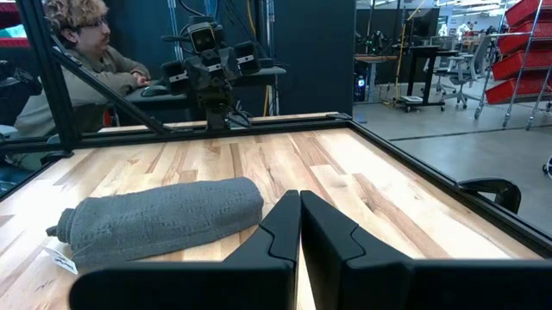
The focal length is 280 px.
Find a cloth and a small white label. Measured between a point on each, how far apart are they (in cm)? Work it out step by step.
Cloth: at (164, 220), depth ≈ 34.2 cm
Small white label: at (62, 261), depth ≈ 32.0 cm
Difference in the image plane ≈ 11.8 cm
Depth difference = 34.2 - 32.0 = 2.2 cm
Distance = √(difference in the image plane² + depth difference²) = √(11.8² + 2.2²) = 12.0 cm
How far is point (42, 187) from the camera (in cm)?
49.8
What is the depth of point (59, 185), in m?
0.50
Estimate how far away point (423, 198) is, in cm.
43.7
